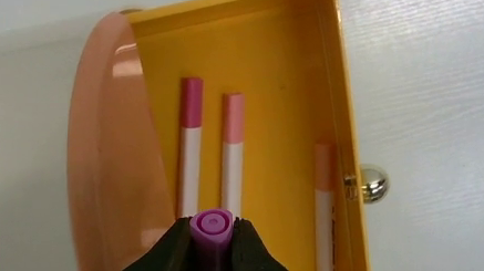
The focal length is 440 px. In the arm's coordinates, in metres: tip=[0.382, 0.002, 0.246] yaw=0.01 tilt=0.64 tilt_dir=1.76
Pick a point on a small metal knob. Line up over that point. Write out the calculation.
Small metal knob: at (376, 179)
Going straight down, the gripper lands at: (245, 155)
Gap right in the picture ≈ 0.074 m
Gap up in the picture ≈ -0.006 m
Picture right, in the arm's axes = (cos(yaw), sin(yaw)) = (cos(0.01), sin(0.01)) = (1.000, 0.010)
Picture up, in the arm's axes = (-sin(yaw), cos(yaw)) = (-0.010, 1.000)
Move = gap right × picture right + gap up × picture up = 0.074 × (1.000, 0.010) + (-0.006) × (-0.010, 1.000) = (0.074, -0.005) m
Goal = tip + move = (0.382, 0.002) + (0.074, -0.005) = (0.456, -0.003) m
Length of the move = √(0.074² + (-0.005)²) = 0.074 m
Lined up before the move (within 0.02 m)? 0.074 ≥ 0.02, so no
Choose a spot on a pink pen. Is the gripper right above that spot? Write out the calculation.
Pink pen: at (210, 228)
Going straight down, the gripper lands at: (245, 155)
Gap right in the picture ≈ 0.004 m
Gap up in the picture ≈ 0.008 m (measured parallel to the ground, though from here the point appears below the landing spot)
Picture right, in the arm's axes = (cos(yaw), sin(yaw)) = (cos(0.01), sin(0.01)) = (1.000, 0.010)
Picture up, in the arm's axes = (-sin(yaw), cos(yaw)) = (-0.010, 1.000)
Move = gap right × picture right + gap up × picture up = 0.004 × (1.000, 0.010) + 0.008 × (-0.010, 1.000) = (0.004, 0.008) m
Goal = tip + move = (0.382, 0.002) + (0.004, 0.008) = (0.386, 0.010) m
Length of the move = √(0.004² + 0.008²) = 0.009 m
Lined up (within 0.02 m)? 0.009 < 0.02, so yes
